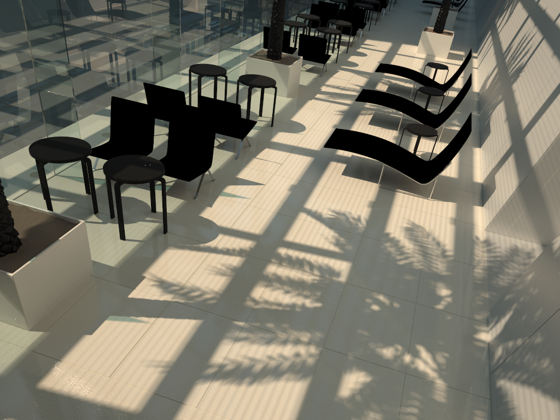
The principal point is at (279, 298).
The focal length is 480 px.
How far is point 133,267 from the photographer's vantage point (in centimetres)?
531

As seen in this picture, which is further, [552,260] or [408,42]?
[408,42]

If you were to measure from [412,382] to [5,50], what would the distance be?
5643 mm

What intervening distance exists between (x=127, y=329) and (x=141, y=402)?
89 cm

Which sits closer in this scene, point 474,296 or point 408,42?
point 474,296

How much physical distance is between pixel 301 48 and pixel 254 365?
10.2 metres

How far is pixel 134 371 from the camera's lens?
13.7 feet

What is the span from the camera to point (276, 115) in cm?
959

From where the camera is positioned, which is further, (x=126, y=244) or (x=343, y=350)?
(x=126, y=244)

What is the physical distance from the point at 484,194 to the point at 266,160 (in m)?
3.60

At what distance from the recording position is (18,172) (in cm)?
600

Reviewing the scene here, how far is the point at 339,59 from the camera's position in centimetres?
1376

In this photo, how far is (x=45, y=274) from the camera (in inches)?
173

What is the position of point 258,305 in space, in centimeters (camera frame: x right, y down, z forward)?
(-23, 8, 505)

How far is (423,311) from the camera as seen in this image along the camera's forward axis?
5.30m

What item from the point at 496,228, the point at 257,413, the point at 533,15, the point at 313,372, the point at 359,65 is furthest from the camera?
the point at 359,65

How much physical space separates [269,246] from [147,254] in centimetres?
146

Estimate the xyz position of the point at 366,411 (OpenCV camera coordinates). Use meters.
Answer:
(0.75, 0.98, 4.15)

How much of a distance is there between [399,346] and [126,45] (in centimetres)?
620

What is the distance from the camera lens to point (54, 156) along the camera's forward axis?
17.8ft

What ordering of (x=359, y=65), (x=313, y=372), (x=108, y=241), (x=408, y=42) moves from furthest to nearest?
(x=408, y=42)
(x=359, y=65)
(x=108, y=241)
(x=313, y=372)

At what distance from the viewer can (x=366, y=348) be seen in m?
4.76

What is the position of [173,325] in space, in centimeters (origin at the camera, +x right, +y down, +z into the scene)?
(-105, 26, 468)
